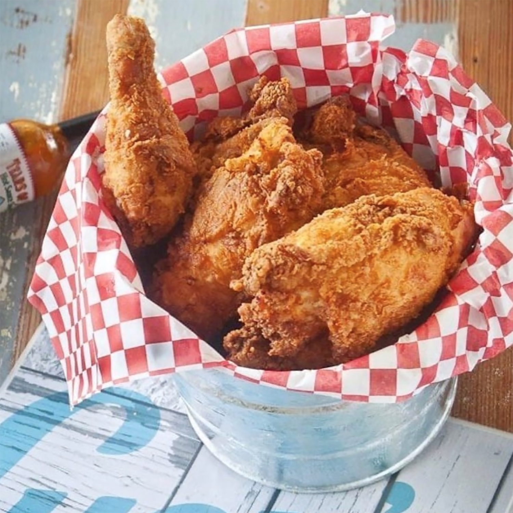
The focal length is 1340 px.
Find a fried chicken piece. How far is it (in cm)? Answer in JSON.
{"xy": [349, 276], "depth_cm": 71.9}
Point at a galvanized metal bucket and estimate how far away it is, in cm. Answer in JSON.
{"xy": [308, 432], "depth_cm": 80.2}
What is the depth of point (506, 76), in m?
1.058
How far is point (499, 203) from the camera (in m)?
0.774
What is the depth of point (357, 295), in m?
0.723
